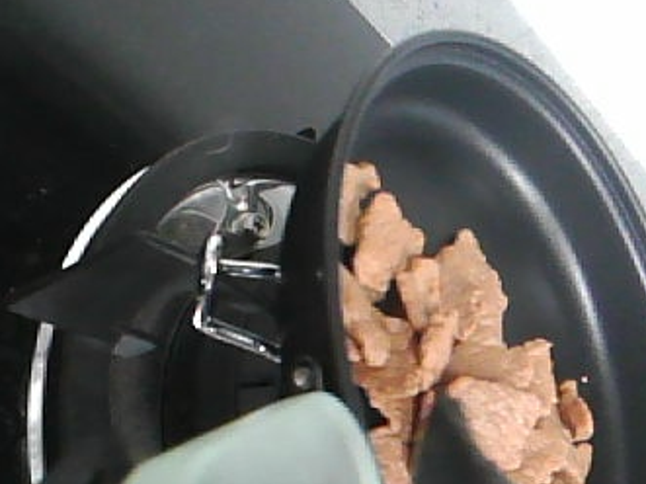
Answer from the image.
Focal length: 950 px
What depth would a depth sensor at the camera report for the surface at x=168, y=438 in cm? Answer: around 22.7 cm
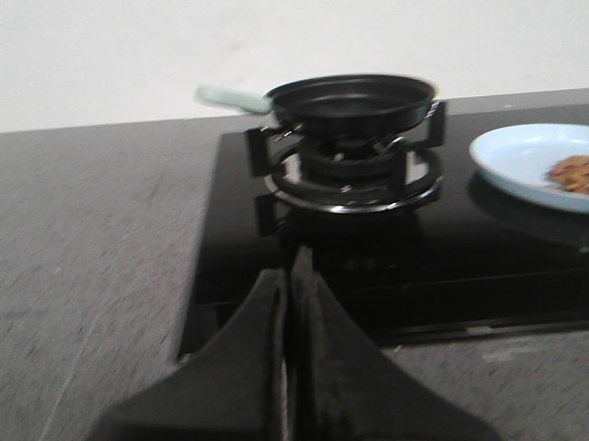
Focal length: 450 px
What depth would a depth sensor at the camera report for the surface at x=467, y=70 in cm? Answer: around 70.9 cm
